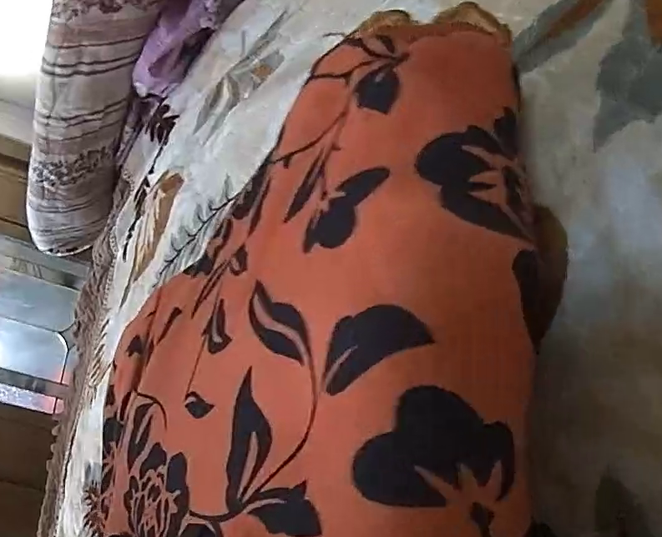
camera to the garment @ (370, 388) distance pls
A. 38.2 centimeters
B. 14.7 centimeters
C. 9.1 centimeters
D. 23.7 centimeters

C

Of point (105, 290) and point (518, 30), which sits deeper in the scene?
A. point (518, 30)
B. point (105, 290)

B

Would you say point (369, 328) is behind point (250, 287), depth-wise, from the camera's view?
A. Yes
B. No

B

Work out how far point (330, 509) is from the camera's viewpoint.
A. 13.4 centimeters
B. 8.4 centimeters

B

